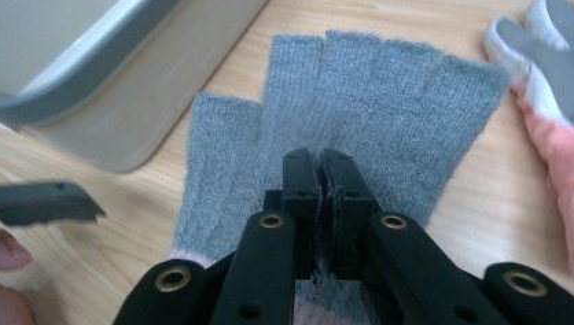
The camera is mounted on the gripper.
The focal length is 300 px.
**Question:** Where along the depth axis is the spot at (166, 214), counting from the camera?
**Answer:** 0.198 m

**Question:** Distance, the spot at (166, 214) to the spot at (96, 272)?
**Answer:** 0.053 m

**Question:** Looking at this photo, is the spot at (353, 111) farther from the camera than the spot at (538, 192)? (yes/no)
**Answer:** no

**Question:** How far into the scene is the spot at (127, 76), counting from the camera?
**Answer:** 0.175 m

